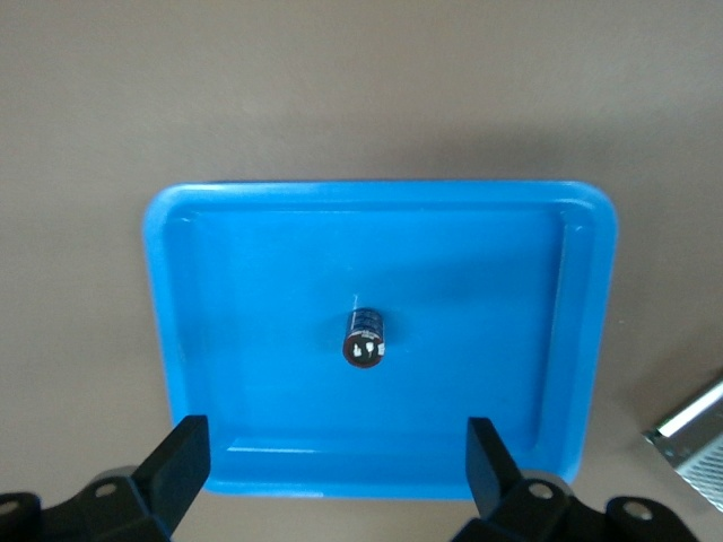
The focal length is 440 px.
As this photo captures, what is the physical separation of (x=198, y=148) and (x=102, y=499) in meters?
0.274

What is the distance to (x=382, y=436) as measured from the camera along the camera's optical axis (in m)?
0.387

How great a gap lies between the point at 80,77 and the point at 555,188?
1.124ft

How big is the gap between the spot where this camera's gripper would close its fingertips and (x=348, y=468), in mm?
241

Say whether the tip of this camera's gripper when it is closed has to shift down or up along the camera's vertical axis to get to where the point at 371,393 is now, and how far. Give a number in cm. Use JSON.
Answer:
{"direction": "down", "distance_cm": 3.9}

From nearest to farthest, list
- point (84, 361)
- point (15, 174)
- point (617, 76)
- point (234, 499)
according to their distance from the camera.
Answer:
1. point (617, 76)
2. point (15, 174)
3. point (84, 361)
4. point (234, 499)

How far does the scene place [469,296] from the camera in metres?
0.349

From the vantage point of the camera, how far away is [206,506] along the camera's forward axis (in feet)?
1.370

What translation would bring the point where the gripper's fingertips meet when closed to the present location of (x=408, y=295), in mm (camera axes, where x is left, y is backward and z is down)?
(-45, -185, -47)

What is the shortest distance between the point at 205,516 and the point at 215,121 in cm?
36.4

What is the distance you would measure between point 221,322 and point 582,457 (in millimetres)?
340

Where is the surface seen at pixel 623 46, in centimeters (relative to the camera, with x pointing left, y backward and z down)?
(-17.7, -29.8, -15.7)

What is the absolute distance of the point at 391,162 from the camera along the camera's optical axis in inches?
12.72

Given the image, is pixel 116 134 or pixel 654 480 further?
pixel 654 480

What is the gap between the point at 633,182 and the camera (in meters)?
0.324

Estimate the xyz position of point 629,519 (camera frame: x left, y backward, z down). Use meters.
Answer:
(-0.056, -0.092, 0.052)

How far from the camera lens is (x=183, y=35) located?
0.302m

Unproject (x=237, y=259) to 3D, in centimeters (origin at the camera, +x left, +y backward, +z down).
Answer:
(10.0, -34.4, -1.3)

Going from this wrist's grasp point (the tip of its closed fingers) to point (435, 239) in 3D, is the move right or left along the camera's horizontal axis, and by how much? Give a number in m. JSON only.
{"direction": "right", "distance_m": 0.064}

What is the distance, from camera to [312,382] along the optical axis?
373 millimetres

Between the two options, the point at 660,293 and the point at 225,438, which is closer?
the point at 660,293

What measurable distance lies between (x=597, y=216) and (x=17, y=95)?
0.421 metres

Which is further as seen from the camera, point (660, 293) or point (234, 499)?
point (234, 499)

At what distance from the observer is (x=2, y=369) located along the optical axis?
37.9 cm

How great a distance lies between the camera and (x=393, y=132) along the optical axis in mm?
317

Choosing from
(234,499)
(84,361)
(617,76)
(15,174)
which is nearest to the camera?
(617,76)

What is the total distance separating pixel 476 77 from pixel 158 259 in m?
0.262
